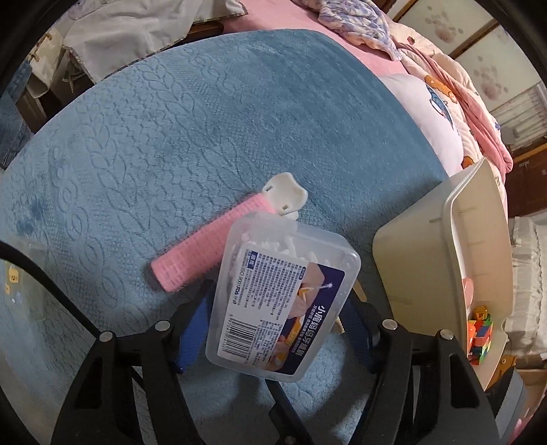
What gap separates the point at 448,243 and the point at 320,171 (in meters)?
0.119

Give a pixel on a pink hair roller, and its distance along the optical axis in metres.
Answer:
[202,239], 0.116 metres

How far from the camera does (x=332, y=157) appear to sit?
181mm

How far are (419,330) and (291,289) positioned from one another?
14.1 centimetres

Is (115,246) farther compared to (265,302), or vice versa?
(115,246)

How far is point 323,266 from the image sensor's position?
8.6 cm

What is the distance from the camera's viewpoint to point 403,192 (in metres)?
0.202

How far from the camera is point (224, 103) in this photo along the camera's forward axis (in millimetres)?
161

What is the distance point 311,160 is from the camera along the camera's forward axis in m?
0.173

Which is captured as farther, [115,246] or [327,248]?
[115,246]

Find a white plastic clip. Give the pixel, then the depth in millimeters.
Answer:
(285,195), 130 millimeters

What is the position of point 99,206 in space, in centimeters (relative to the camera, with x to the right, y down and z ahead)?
(-13.0, -1.6, 11.6)

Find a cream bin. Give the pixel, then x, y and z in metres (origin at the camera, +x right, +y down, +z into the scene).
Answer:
(444,274), at (0.109, 0.029, 0.099)

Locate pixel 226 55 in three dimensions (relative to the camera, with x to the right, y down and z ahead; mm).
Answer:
(-53, -196, 173)

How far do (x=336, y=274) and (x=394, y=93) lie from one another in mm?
506

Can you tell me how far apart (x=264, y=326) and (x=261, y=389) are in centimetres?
8.4

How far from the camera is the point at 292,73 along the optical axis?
192 millimetres

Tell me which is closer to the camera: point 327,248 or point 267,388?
point 327,248

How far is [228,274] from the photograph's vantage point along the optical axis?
0.090m

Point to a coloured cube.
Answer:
[480, 328]

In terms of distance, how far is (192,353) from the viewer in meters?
0.071
